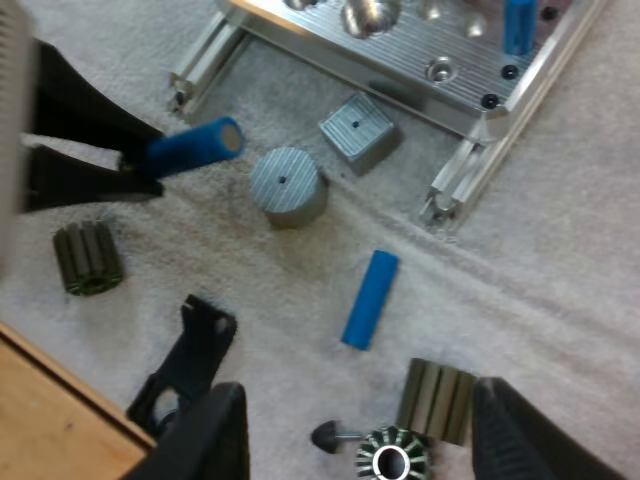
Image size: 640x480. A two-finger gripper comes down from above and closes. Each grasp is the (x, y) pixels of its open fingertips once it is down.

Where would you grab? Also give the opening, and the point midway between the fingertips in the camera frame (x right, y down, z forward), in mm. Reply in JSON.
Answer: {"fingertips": [[328, 473], [333, 404]], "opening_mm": 40, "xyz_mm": [2, 116, 377]}

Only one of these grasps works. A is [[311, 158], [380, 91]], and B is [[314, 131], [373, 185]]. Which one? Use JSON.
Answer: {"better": "B", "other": "blocked"}

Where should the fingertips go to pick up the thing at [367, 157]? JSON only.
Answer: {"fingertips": [[319, 107], [408, 176]]}

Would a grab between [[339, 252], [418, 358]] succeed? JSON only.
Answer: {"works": false, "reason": "slips"}

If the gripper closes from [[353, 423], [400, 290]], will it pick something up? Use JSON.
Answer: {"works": false, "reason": "slips"}

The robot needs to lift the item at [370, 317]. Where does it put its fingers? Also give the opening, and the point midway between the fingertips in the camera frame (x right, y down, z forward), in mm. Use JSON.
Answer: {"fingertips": [[344, 292], [400, 311]], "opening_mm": 40, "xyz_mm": [29, 34, 397]}

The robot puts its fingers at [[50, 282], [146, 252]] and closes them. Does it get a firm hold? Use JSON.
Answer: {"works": true}

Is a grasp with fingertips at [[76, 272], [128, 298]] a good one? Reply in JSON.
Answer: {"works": false, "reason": "finger_hits_object"}

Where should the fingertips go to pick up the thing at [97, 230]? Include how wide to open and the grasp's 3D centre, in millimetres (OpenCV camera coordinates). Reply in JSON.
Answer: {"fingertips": [[45, 281], [151, 247]], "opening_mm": 86, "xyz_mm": [-169, 11, 450]}

